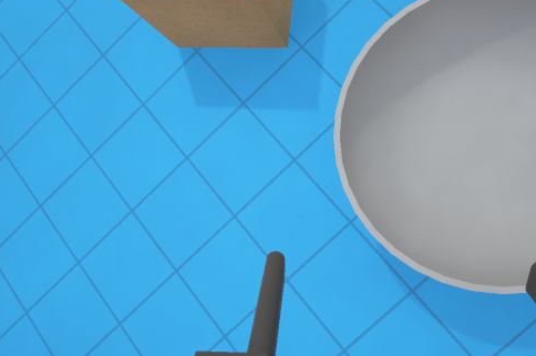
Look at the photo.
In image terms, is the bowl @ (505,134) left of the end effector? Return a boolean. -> false
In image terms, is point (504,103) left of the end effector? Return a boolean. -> false
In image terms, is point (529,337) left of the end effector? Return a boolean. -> false
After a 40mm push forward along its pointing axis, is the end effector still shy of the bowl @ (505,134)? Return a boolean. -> true
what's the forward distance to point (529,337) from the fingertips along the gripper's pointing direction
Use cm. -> 4.1cm
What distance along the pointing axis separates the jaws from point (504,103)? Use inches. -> 3.8in
